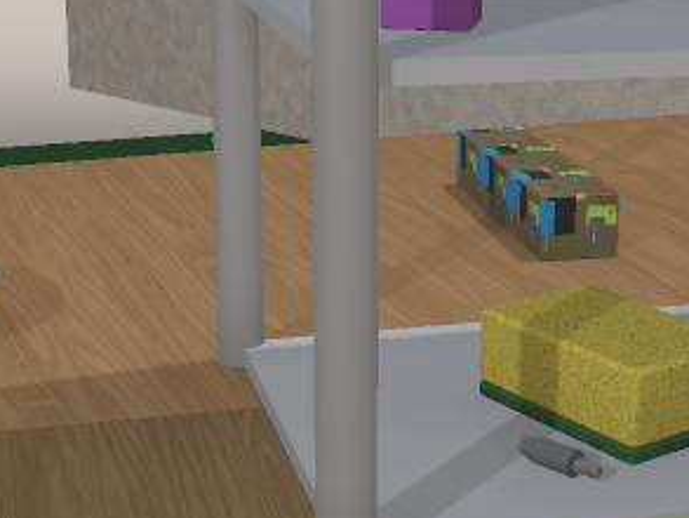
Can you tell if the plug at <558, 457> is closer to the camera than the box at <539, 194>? yes
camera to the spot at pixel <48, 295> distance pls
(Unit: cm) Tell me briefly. About 86.2 centimetres from the camera.
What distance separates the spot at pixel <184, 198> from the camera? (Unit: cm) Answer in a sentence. The depth is 105.0 centimetres.
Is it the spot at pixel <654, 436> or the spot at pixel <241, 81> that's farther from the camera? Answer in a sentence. I think the spot at pixel <241, 81>.
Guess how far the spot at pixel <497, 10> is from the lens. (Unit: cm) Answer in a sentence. I'd say 61.8 centimetres.
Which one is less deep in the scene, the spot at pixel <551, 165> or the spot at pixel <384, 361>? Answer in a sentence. The closer one is the spot at pixel <384, 361>.
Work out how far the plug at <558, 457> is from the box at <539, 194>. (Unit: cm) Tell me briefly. About 32.0 centimetres.
